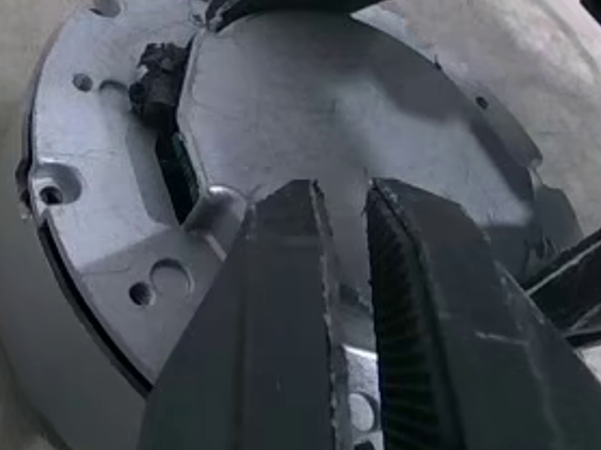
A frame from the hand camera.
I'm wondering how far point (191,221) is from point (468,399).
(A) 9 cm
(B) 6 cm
B
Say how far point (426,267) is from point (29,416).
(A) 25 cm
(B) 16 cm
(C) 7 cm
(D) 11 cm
C
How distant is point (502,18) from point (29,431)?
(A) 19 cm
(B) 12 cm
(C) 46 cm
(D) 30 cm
A
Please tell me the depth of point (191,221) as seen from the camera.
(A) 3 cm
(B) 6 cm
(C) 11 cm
C
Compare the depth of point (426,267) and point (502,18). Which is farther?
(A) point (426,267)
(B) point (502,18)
B
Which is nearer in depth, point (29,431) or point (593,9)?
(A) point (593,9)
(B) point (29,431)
B
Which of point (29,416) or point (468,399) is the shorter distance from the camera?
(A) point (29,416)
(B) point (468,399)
B
